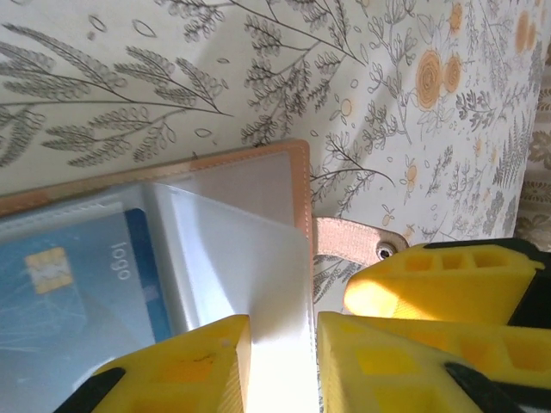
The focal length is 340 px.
Estimate the depth separation of the surface at (436, 171) relative to the teal-blue credit card near (77, 284). (Unit: millimeters) 182
Looking at this photo, is the surface at (238, 66) farther from the camera than the surface at (15, 138)? Write 1 for yes and 0 for no. 1
What's the distance from my viewpoint to the surface at (461, 352) in millimeters? 88
Which of the surface at (473, 397) and the surface at (90, 119) is at the greater distance from the camera? surface at (90, 119)
Estimate depth: the surface at (80, 174). (Unit: millimeters) 98
Tell me how far it is between the teal-blue credit card near (77, 284) and the surface at (80, 174). (Unit: millimeters) 32
